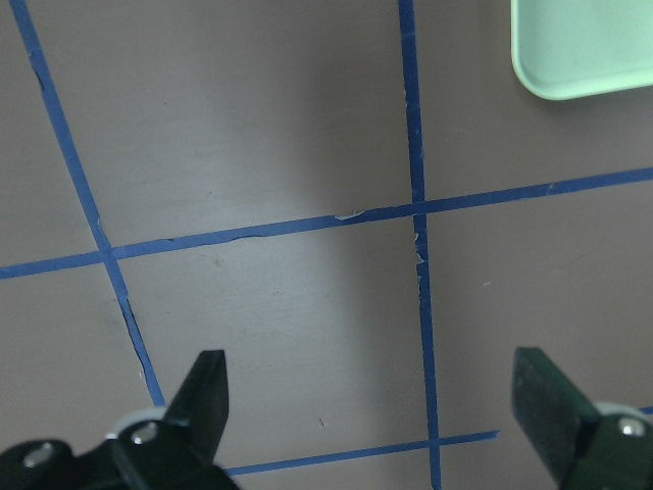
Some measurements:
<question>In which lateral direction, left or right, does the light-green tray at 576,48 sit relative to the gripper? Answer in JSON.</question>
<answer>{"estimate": "right"}</answer>
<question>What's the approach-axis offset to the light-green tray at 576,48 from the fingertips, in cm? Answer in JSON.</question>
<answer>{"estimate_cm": 19.7}</answer>
